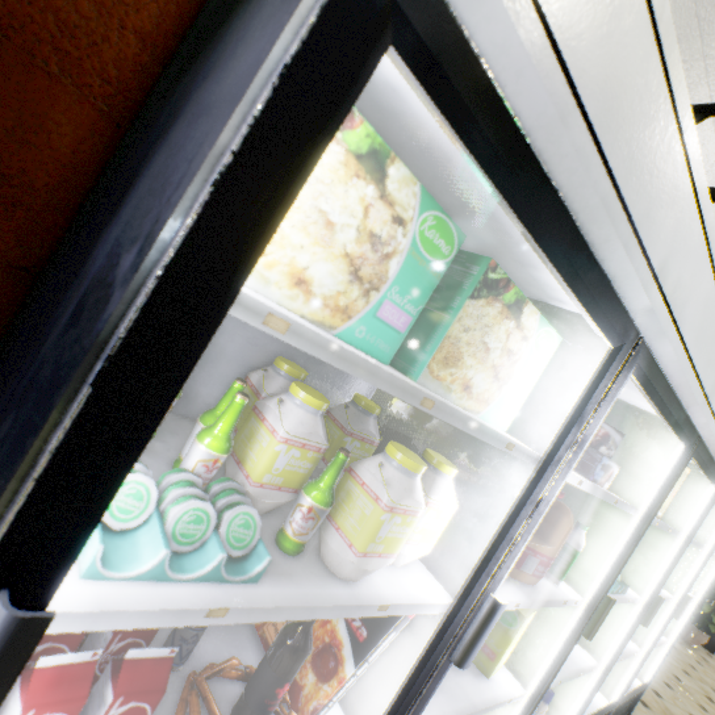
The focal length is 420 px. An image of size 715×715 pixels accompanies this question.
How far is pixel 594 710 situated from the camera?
293 cm

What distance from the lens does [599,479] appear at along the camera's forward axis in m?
1.61

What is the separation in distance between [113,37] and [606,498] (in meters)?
1.95

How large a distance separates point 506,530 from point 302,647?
1.75ft

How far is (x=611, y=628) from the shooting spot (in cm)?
248

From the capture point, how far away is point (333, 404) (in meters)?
1.46

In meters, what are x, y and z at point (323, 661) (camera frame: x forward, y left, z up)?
(1.13, 0.09, -0.78)

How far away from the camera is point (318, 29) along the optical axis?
37 cm

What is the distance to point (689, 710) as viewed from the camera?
186 inches

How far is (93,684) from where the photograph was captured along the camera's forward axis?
833 mm

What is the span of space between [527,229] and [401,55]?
33 cm

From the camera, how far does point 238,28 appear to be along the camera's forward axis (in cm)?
55

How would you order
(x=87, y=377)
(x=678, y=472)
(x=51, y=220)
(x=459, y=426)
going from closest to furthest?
(x=87, y=377) < (x=459, y=426) < (x=51, y=220) < (x=678, y=472)

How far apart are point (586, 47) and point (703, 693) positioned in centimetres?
793

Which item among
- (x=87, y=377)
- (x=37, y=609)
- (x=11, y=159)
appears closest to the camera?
(x=87, y=377)

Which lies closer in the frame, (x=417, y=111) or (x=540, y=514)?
(x=417, y=111)

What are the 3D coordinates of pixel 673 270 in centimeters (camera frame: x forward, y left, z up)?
(93, -72, 20)

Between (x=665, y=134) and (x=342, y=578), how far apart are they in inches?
41.1

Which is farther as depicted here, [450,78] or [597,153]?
[597,153]

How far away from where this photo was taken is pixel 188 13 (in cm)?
103

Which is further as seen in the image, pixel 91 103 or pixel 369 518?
pixel 91 103

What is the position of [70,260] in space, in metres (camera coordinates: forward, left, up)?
(0.78, 0.54, 0.18)

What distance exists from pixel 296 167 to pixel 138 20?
97 cm
